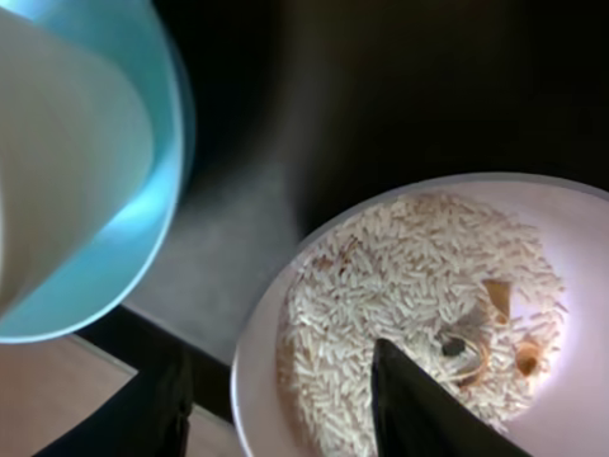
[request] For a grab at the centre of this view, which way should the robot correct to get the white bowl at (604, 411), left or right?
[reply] right
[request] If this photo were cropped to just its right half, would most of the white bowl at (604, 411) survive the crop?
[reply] yes
